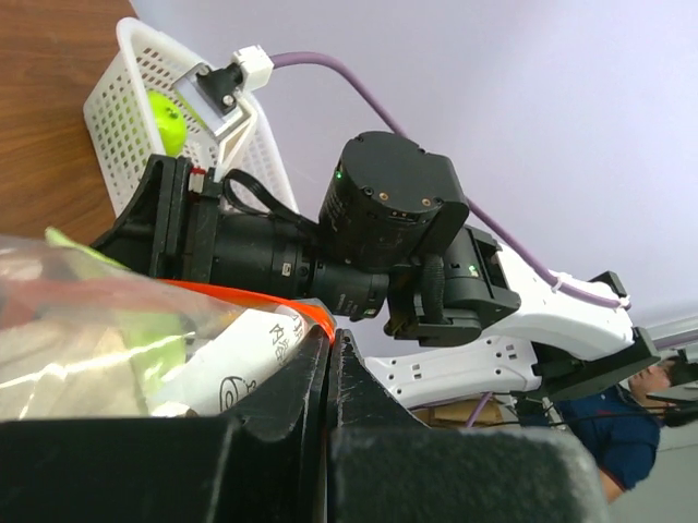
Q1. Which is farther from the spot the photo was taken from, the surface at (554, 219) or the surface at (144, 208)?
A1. the surface at (554, 219)

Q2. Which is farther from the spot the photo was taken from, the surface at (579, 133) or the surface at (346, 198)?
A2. the surface at (579, 133)

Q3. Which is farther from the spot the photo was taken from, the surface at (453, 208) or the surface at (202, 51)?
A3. the surface at (202, 51)

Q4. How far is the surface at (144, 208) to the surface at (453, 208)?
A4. 15.6 centimetres

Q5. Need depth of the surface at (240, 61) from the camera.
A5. 22.8 centimetres

